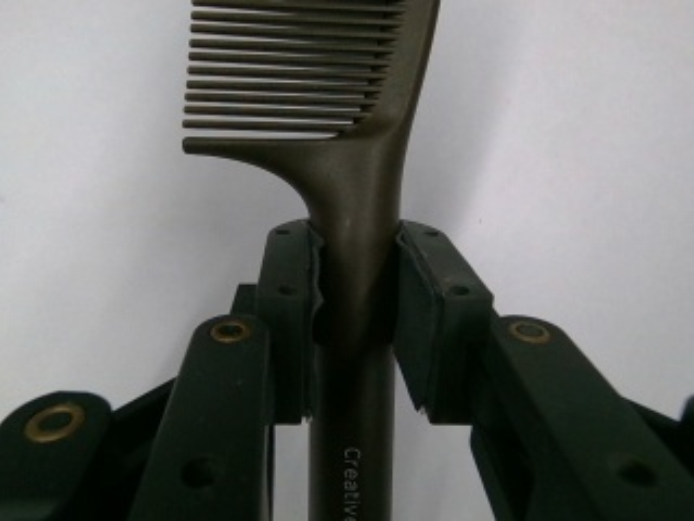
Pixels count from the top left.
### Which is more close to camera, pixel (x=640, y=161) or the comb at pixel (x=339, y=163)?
the comb at pixel (x=339, y=163)

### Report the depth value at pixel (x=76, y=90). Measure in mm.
153 mm

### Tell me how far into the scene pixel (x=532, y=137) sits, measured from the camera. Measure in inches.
6.2 in

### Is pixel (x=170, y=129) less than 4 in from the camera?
no

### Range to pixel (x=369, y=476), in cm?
9.5 cm

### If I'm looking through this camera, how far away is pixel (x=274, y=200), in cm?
15.0 cm

